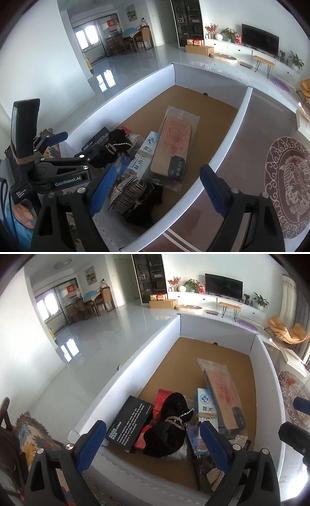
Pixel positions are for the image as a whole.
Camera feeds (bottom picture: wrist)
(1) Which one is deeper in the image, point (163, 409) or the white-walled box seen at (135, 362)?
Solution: white-walled box seen at (135, 362)
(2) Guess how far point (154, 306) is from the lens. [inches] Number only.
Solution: 94.3
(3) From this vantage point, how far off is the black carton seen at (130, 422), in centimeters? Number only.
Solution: 20.8
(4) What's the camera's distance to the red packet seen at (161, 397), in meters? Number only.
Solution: 0.229
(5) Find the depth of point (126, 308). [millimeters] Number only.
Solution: 3015
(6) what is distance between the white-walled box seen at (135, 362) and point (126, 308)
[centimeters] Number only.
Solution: 371.6
